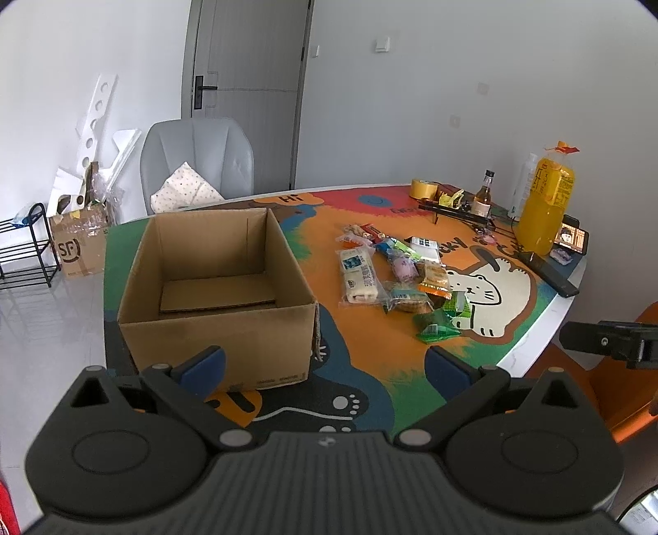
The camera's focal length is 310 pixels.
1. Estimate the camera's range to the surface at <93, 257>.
approximately 1.453 m
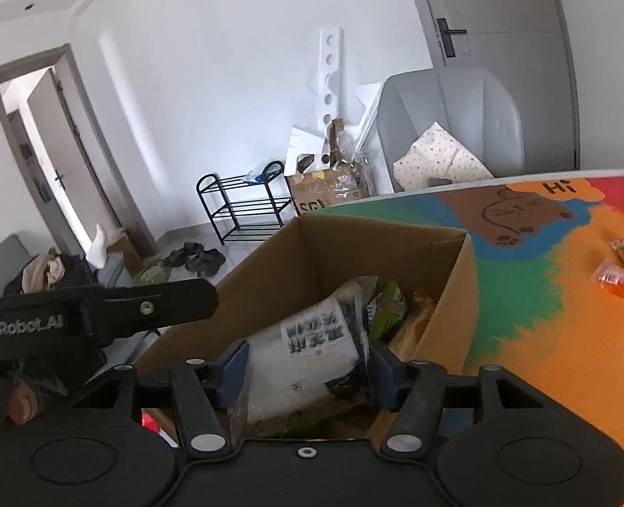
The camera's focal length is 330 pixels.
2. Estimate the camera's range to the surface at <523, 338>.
approximately 0.235 m
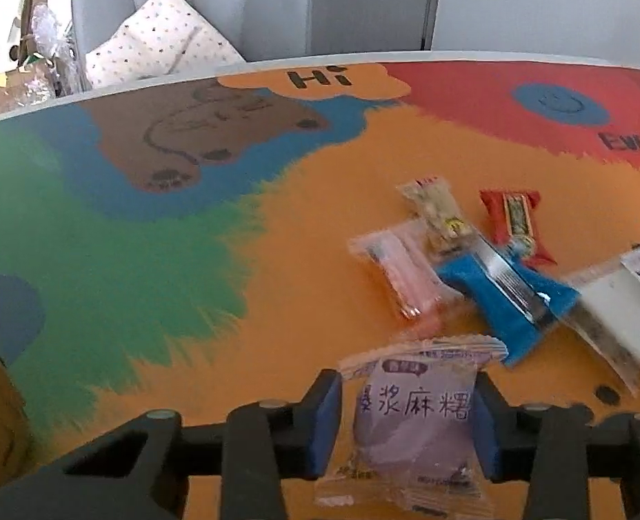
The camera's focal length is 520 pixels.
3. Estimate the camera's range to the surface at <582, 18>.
approximately 1.068 m
